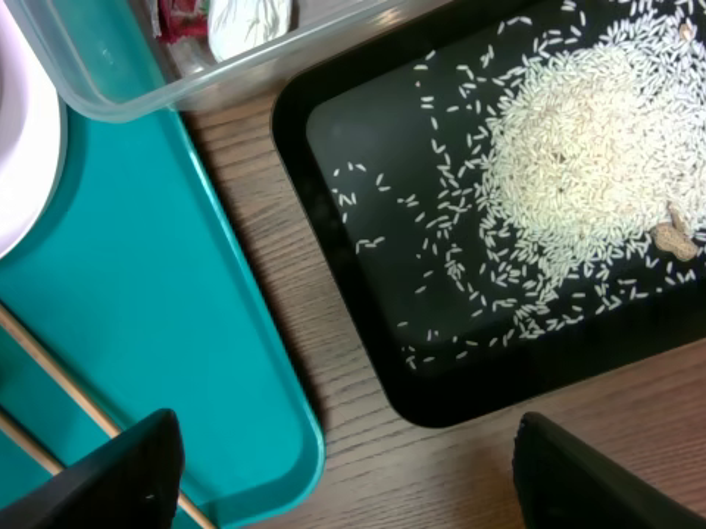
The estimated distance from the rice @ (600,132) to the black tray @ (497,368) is 13.6 centimeters.
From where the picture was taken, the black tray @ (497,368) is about 27.1 centimeters away.
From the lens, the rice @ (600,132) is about 24.4 centimeters away.
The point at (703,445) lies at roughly 28.3 centimeters from the camera.
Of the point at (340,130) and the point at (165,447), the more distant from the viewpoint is the point at (340,130).
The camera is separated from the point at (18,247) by 27.3 centimeters.
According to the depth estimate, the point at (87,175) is 26.2 centimeters from the camera.
